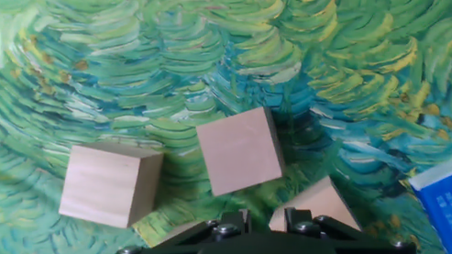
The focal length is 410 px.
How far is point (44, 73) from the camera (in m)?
0.41
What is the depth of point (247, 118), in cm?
33.6
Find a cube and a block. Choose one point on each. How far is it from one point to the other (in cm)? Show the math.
Cube: pixel (320, 199), depth ≈ 33.1 cm
Block: pixel (112, 170), depth ≈ 34.5 cm
Difference across the image ≈ 17.3 cm
Depth difference = 34.5 − 33.1 = 1.4 cm
Distance = √(difference across the image² + depth difference²) = √(17.3² + 1.4²) = 17.4 cm
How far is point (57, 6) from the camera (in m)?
0.41
